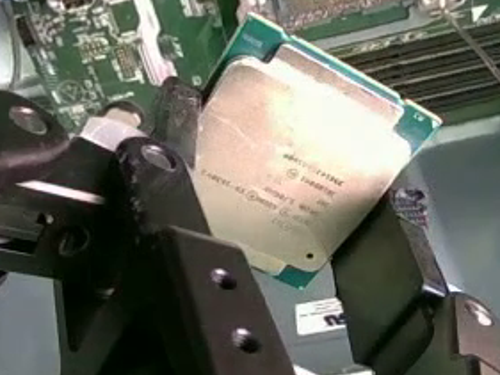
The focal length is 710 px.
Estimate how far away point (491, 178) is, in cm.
30.7
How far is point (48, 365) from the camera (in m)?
0.278
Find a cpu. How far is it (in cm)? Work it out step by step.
Position in the image: (299, 166)
Edge pixels: (201, 109), (373, 206)
Span in pixels = √((373 − 201)² + (206 − 109)²) = 197 px
Physical span ≈ 4.2 cm
Depth = focal length × physical span ÷ span in pixels = 710 × 4.2 ÷ 197 = 15.1 cm
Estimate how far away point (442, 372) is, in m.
0.107
